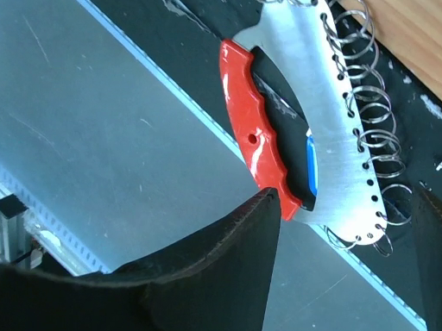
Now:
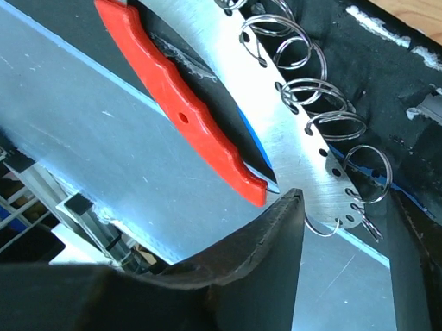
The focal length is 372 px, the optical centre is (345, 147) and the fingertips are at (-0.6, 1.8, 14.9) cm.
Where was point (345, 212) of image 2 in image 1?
[368, 230]
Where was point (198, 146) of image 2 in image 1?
[253, 163]
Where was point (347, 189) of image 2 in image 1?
[378, 212]
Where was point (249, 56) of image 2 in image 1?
[343, 108]
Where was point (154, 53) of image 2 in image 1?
[252, 88]
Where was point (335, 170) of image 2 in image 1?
[374, 197]
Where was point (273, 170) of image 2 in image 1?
[318, 191]
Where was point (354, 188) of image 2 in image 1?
[384, 211]
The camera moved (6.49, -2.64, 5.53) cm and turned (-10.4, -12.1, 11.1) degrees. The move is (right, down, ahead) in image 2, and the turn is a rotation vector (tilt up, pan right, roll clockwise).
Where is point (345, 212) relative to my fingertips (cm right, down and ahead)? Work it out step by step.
In image 1: (368, 230)
Lens distortion: small
Without the rotation = (368, 230) rotated by (10.4, 12.1, -11.1) degrees = (457, 149)
Shift in x = 457 − 345 = 112 px
Pixels from centre = 457 − 345 = 112 px
Depth = (focal length × move right − pixels from centre × move ahead) ÷ shift = (372 × 6.49 − 112 × 5.53) ÷ 112 = (2414.28 − 619.36) ÷ 112 = 1794.92 ÷ 112 = 16.0 cm
Right of the camera = (x − centre x) × depth ÷ focal length = (345 − 345) × 16.0 ÷ 372 = 0.0 cm
Down from the camera = (y − centre y) × depth ÷ focal length = (212 − 147) × 16.0 ÷ 372 = 2.8 cm
Offset = (right, down, depth) − fingertips = (0.0, 2.8, 16.0) − (-0.6, 1.8, 14.9) = (0.6, 1.0, 1.1) cm
Would the fingertips close on that exact spot? maybe
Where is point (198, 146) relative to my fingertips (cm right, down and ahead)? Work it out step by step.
In image 1: (253, 163)
Lens distortion: small
Without the rotation = (253, 163) rotated by (10.4, 12.1, -11.1) degrees = (331, 105)
Shift in x = 331 − 198 = 133 px
Pixels from centre = 331 − 345 = -14 px
Depth = (focal length × move right − pixels from centre × move ahead) ÷ shift = (372 × 6.49 − (-14) × 5.53) ÷ 133 = (2414.28 − (-77.42)) ÷ 133 = 2491.7 ÷ 133 = 18.7 cm
Right of the camera = (x − centre x) × depth ÷ focal length = (198 − 345) × 18.7 ÷ 372 = -7.4 cm
Down from the camera = (y − centre y) × depth ÷ focal length = (146 − 147) × 18.7 ÷ 372 = -0.1 cm
Offset = (right, down, depth) − fingertips = (-7.4, -0.1, 18.7) − (-0.6, 1.8, 14.9) = (-6.8, -1.9, 3.8) cm
Would the fingertips close on that exact spot? no
